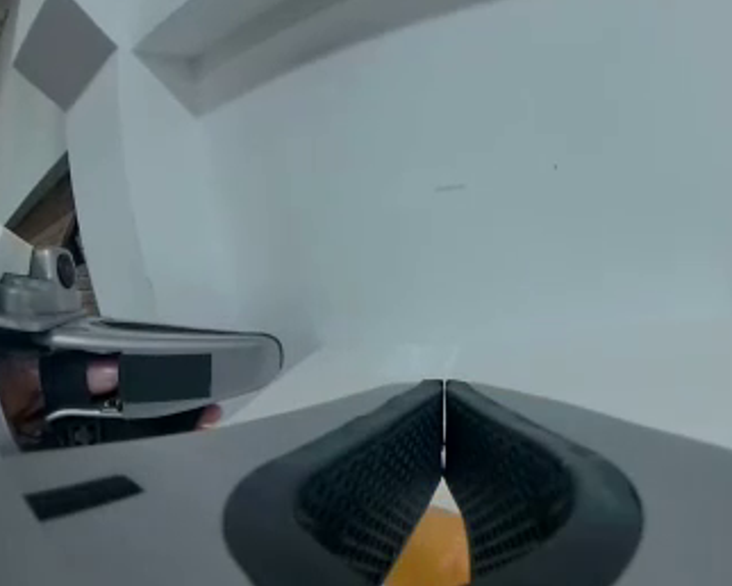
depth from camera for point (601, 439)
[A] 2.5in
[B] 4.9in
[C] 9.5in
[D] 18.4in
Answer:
A
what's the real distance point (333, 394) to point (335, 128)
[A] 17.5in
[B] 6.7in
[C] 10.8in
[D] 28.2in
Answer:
A
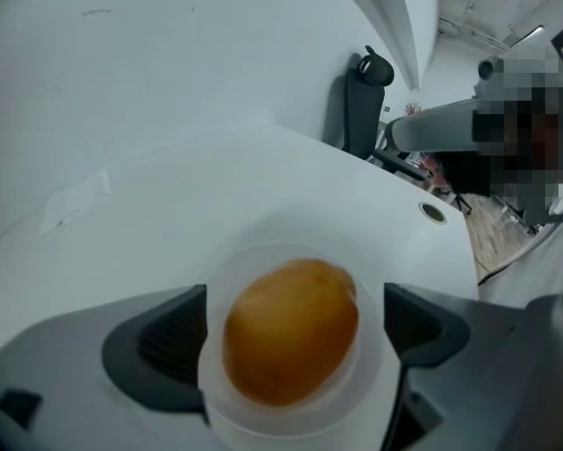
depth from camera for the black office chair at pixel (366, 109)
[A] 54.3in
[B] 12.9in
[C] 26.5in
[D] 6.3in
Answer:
C
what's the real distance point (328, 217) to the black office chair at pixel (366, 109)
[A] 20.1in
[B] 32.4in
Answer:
B
